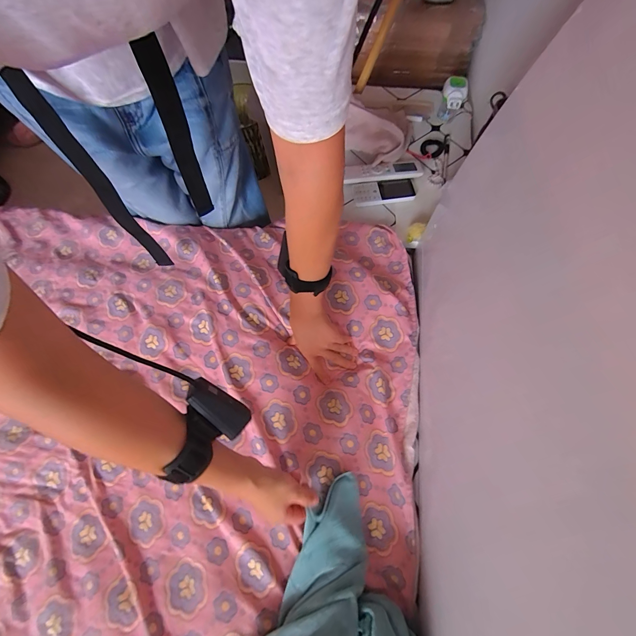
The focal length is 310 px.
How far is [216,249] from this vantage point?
2.112 feet

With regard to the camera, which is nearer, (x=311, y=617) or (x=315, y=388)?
(x=311, y=617)

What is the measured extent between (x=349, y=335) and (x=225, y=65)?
0.47 meters

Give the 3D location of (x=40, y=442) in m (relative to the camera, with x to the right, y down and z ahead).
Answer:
(-0.450, 0.202, 0.502)

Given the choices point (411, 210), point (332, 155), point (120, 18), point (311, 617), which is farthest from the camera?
point (411, 210)

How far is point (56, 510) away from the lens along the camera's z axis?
0.47 m

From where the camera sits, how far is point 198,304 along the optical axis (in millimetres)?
577

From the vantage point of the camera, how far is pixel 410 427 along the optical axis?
500 millimetres

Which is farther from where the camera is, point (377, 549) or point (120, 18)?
point (377, 549)

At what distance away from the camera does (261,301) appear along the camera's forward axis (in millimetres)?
579

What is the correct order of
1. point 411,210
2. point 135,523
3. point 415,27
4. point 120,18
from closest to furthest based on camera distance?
point 120,18, point 135,523, point 411,210, point 415,27

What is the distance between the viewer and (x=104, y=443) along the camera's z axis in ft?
0.77

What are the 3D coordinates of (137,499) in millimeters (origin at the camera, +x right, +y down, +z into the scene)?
(-273, 274, 469)

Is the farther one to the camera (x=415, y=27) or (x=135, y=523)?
(x=415, y=27)

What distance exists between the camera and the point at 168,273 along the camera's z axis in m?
0.61

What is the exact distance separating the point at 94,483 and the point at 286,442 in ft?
0.99

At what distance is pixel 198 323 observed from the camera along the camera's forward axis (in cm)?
56.2

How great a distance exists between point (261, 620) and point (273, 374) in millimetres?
321

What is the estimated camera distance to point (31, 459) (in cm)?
49.2

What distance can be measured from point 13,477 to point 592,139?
0.90 m

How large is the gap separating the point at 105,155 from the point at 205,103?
0.17 metres

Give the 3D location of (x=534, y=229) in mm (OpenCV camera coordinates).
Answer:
(302, -124, 433)

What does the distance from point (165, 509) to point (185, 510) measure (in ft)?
0.10
